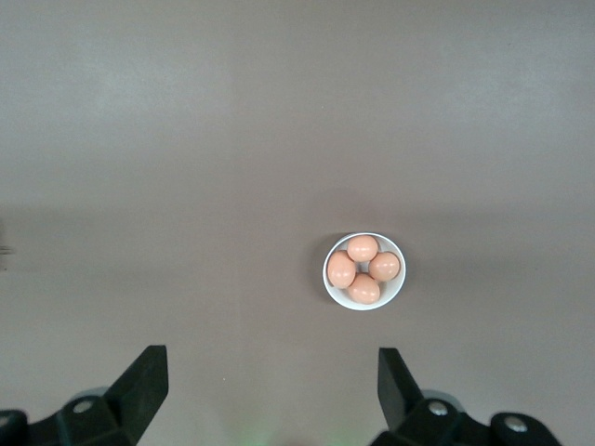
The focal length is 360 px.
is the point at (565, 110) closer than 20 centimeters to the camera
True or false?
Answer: false
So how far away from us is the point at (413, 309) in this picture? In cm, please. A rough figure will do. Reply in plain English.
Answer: Its depth is about 58 centimeters.
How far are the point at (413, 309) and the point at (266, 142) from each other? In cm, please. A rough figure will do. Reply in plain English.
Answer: I'd say 35 centimeters.
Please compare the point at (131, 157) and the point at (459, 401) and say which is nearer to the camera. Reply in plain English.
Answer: The point at (131, 157), by the look of it.
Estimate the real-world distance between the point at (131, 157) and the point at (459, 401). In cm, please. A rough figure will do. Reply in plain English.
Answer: ~67 centimeters
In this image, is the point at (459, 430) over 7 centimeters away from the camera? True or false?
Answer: true
